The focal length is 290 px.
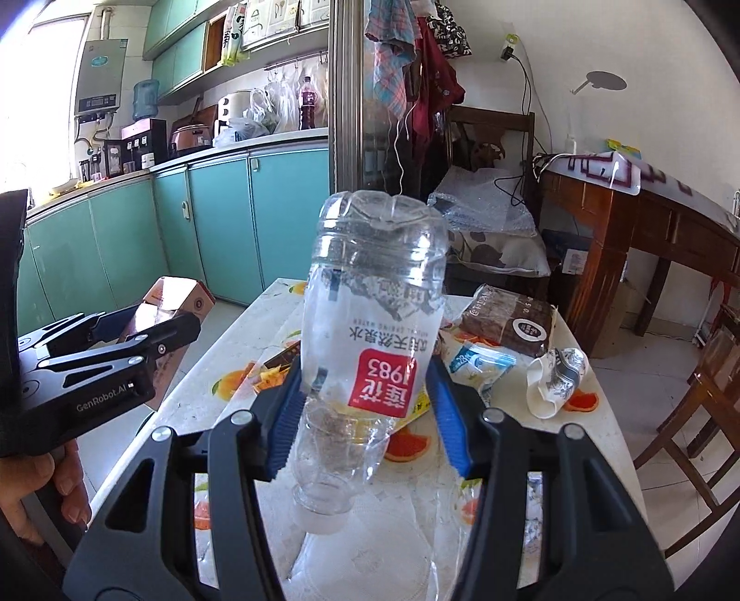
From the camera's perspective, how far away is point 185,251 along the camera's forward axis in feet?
4.226

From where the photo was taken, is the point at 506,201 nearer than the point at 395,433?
No

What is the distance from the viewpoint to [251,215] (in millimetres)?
1019

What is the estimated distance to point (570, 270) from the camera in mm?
841

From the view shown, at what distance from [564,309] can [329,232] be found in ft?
3.603

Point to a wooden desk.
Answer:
(647, 230)

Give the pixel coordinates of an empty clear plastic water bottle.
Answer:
(370,314)

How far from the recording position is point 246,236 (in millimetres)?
1074

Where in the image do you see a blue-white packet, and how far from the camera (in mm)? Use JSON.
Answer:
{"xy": [480, 364], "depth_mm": 305}

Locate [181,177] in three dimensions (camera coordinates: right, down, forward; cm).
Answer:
(-89.4, -53.8, 107.0)

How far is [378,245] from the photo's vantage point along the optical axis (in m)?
0.101

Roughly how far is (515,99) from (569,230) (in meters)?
0.637

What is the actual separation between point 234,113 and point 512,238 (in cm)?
130.2

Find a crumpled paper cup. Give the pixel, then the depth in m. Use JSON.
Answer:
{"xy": [555, 379], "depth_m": 0.268}

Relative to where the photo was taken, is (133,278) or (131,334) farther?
(133,278)

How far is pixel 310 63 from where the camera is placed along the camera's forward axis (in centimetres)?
112.5

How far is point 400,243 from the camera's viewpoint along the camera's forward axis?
10.1 cm

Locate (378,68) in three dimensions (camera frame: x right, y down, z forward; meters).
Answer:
(0.024, -0.538, 0.537)

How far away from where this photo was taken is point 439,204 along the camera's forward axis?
796 mm

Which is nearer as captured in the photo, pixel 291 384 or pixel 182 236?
pixel 291 384

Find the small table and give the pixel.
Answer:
(601,435)

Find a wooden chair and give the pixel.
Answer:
[693,416]

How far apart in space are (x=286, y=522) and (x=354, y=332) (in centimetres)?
18.8
